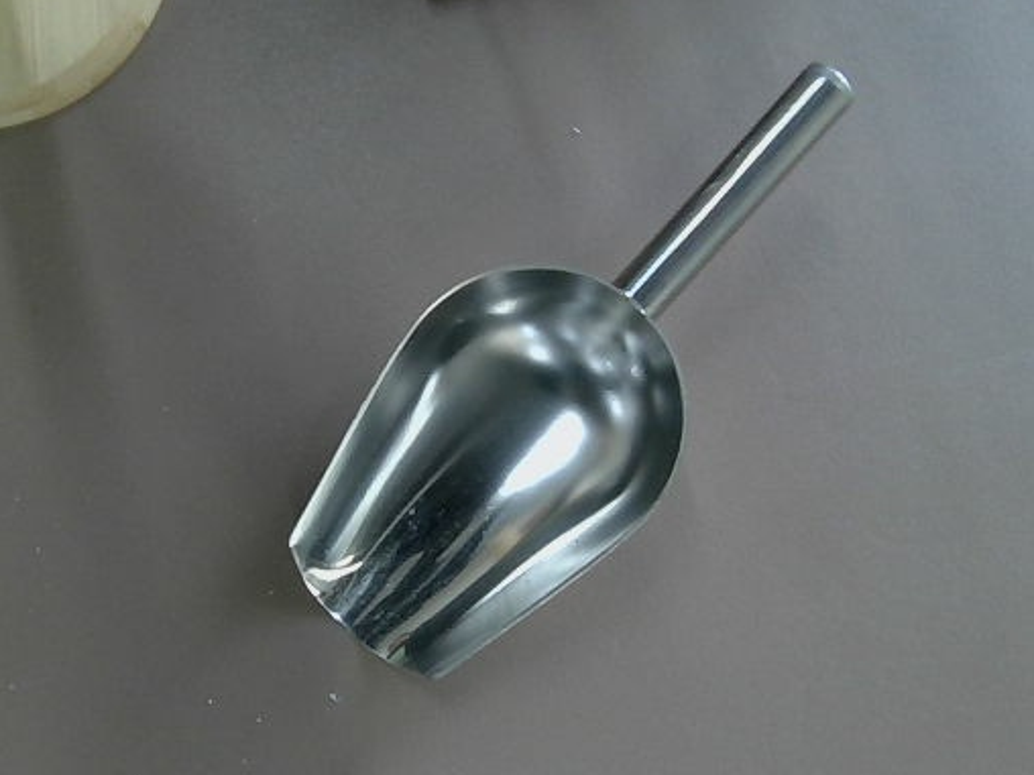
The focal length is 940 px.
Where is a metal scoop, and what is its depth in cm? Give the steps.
Location: (507, 446)
Edge pixels: (476, 278), (680, 409)
Size in pixels = √((680 - 476)² + (409 - 278)²) = 242 px
Physical size ≈ 7.6 cm
Depth = focal length × physical size / size in pixels = 940 × 7.6 / 242 = 29.5 cm
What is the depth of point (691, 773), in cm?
32.6
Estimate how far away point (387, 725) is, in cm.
33.0
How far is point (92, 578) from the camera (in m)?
0.338
